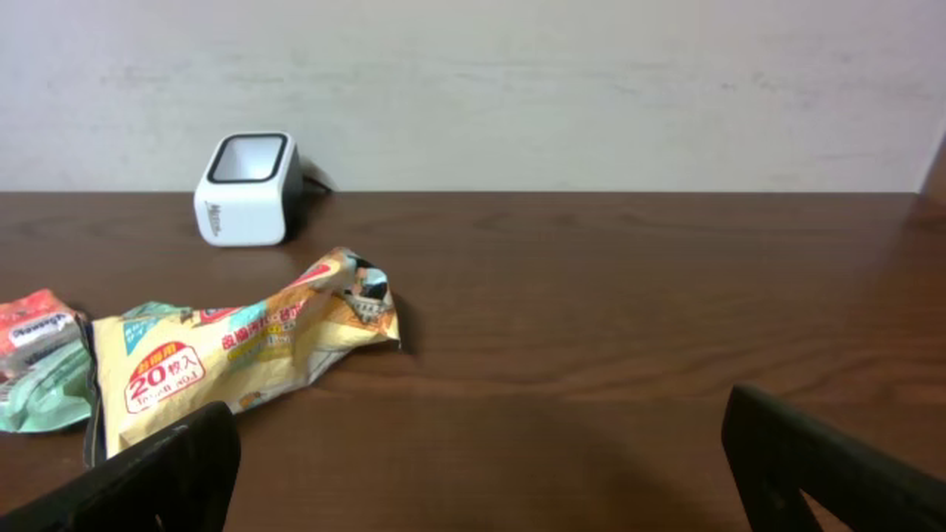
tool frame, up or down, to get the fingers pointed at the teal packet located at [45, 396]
down
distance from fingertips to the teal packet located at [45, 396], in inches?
12.5 inches
